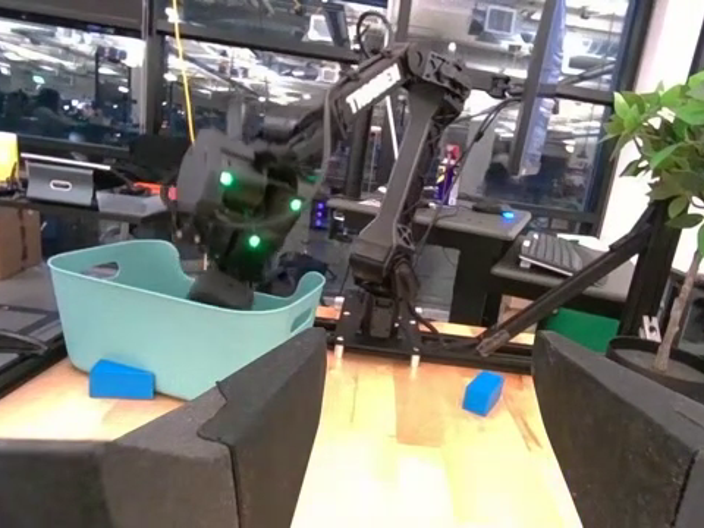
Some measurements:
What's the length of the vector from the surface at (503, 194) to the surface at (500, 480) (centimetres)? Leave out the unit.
319.9

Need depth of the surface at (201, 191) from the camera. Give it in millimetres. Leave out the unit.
483

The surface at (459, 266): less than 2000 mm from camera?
yes

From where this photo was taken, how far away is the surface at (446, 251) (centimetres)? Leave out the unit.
108.0

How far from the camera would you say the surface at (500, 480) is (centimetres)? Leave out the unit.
43.1

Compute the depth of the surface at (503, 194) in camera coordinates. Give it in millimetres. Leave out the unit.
3394

